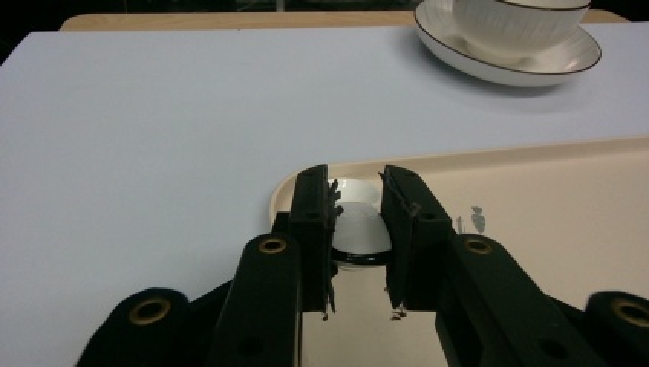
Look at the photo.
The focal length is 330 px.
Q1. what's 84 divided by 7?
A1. 12

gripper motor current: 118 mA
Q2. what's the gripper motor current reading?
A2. The gripper motor current is 118 mA.

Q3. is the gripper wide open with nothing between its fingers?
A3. No, there's a whitish object with a dark edge between the fingers.

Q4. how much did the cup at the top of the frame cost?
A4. Can't tell its price from a photo.

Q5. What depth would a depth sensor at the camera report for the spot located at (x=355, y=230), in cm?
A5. Somewhere near 9.6 cm.

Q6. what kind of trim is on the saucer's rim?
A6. a thin dark line

